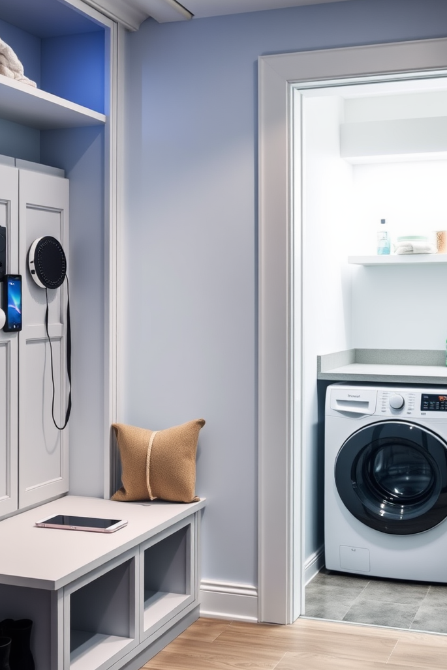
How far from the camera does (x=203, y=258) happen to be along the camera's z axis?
10.9ft

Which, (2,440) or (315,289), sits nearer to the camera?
(2,440)

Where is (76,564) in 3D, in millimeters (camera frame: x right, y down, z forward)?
(-422, 656, 2445)

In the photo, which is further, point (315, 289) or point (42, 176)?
point (315, 289)

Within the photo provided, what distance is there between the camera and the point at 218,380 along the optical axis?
3.31 meters

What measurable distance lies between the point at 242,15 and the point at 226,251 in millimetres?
912

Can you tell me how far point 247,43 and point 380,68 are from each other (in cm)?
53

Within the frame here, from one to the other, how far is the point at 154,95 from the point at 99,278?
2.52 feet

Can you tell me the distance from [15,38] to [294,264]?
4.51 ft

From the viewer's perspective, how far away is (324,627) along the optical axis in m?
3.25

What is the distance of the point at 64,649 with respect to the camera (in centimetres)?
241

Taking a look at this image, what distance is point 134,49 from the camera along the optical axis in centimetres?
337

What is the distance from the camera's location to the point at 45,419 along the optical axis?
3158mm

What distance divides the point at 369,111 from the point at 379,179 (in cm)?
37

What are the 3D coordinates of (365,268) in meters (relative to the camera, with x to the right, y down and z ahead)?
(0.78, -0.37, 4.60)

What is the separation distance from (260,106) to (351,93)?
1.32 ft

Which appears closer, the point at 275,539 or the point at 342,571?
the point at 275,539

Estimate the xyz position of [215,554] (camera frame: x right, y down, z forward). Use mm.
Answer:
(-31, 862, 3344)

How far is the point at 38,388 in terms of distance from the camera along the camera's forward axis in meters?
3.12

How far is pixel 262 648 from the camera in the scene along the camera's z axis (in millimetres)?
3033

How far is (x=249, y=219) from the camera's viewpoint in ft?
10.6
